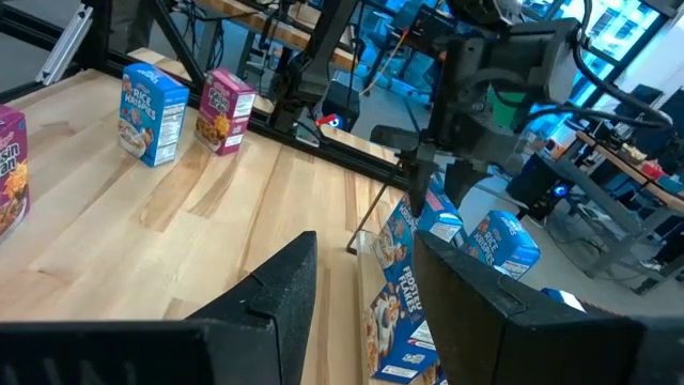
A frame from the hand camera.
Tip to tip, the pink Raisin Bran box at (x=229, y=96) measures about 127 mm.
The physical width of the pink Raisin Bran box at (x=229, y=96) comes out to 82 mm.
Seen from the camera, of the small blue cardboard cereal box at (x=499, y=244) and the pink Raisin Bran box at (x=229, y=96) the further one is the pink Raisin Bran box.
